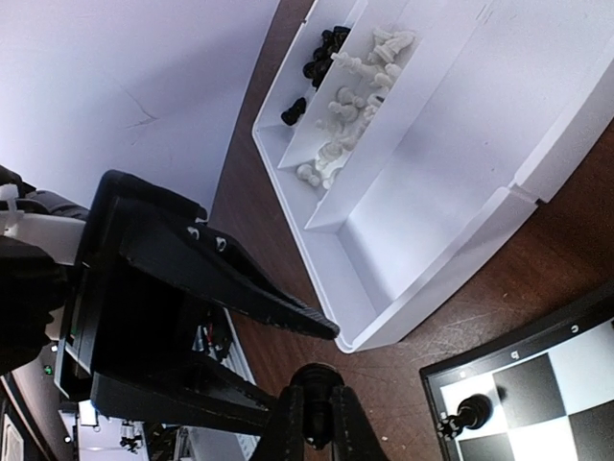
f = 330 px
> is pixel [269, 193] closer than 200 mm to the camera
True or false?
false
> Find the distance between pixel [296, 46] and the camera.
293 mm
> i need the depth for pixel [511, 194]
114 mm
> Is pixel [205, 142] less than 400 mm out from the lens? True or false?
false
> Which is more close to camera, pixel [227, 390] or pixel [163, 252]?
pixel [163, 252]
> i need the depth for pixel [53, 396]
2345 mm
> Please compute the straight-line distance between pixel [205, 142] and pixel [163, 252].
542 mm
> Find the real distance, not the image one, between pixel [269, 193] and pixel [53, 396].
3769 mm
